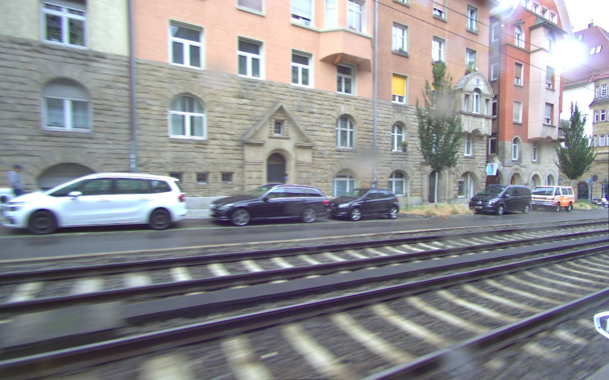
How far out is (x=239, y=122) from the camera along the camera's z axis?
15855 mm

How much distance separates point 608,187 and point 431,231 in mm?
50482

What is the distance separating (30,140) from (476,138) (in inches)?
1142

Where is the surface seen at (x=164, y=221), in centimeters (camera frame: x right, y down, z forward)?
(-447, 88, 984)

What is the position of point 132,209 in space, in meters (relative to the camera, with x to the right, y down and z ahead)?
(-5.23, 0.51, 9.38)

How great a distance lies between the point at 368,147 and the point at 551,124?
23416 millimetres

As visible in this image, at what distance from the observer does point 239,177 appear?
1598 centimetres

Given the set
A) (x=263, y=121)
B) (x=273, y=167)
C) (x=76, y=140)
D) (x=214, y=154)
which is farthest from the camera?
(x=273, y=167)

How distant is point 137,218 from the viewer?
9.48 meters

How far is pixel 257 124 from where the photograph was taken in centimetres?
1597

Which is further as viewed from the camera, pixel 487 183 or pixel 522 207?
pixel 487 183

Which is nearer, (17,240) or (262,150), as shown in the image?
(17,240)

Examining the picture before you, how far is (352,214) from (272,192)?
3.74 metres

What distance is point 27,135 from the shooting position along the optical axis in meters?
11.7

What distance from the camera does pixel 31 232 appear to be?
26.9 feet

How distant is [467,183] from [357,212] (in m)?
17.6

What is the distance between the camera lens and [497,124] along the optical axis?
95.2 ft

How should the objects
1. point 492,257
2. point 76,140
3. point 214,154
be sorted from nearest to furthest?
point 492,257 < point 76,140 < point 214,154

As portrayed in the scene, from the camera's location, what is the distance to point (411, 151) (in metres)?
22.6

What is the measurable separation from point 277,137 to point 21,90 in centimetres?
1045

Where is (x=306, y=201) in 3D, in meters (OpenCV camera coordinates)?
(-0.03, 0.36, 12.94)

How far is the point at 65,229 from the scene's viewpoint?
8823 millimetres

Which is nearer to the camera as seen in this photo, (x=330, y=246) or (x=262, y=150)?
(x=330, y=246)
